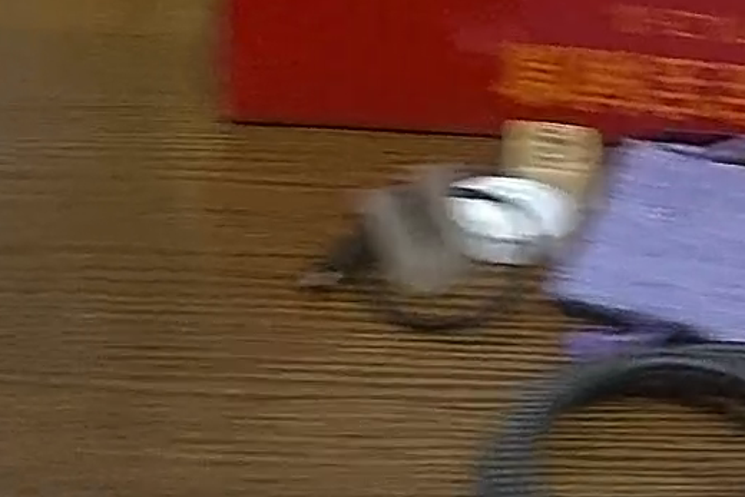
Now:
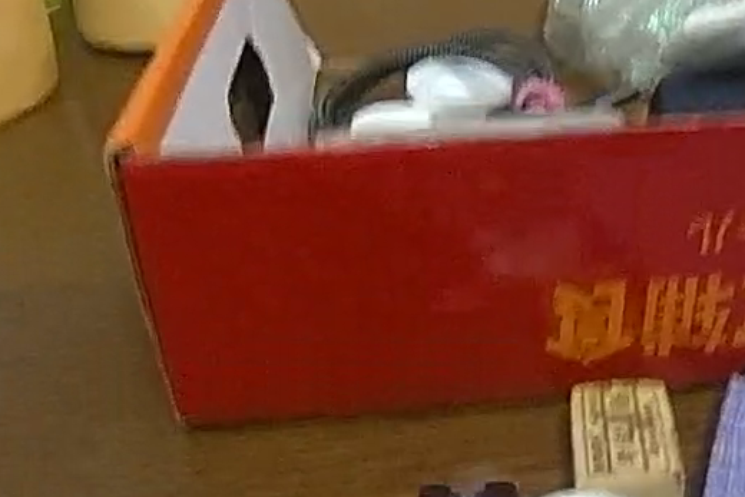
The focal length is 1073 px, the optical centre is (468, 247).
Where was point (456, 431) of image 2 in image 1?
[425, 142]
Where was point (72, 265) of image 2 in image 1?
[137, 21]
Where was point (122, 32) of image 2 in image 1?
out of view
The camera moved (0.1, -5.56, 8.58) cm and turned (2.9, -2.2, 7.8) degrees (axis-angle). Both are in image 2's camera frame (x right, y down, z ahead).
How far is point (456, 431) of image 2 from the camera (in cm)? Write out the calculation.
Match in image 1: (425, 142)
Lens distortion: small
Corrected for the turn = (425, 142) rotated by (-2.9, 2.2, -7.8) degrees = (456, 200)
Disparity in y = 200 − 431 = -231 px
Pixels from centre = 200 − 247 = -47 px
Depth = (focal length × move down − pixels from centre × move ahead) / disparity = (1073 × (-5.56) − (-47) × 8.58) / (-231) = (-5965.88 − (-403.26)) / (-231) = -5562.62 / (-231) = 24.1 cm
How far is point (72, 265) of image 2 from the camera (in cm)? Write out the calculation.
Match in image 1: (137, 21)
Lens distortion: too large to triangulate
Estimated depth ≈ 31.7 cm
